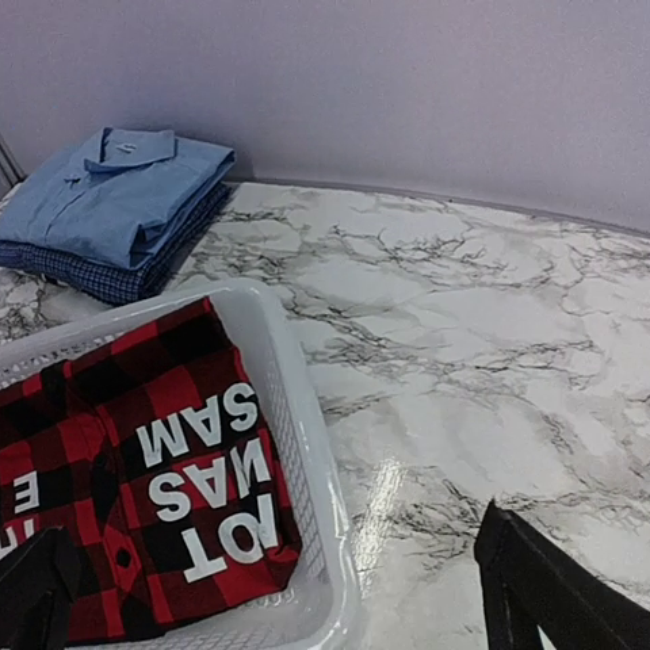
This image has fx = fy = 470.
in the picture, is the plaid shirt at 114,285 down or up relative to the cloth at 137,446?
Answer: Up.
Which side should the cloth at 137,446 be moved toward, right or left in this photo, to come in line with the gripper?
Answer: Right.
In the camera view, which horizontal direction from the gripper is the plaid shirt at 114,285 in?
Answer: Left.
Advancing 0.67 m: do the gripper fingertips pass the plaid shirt at 114,285?
Answer: Yes.
Along the gripper's pointing axis, does a displacement of 0.1 m leave the fingertips short of the plane level with the cloth at 137,446?
Answer: Yes.
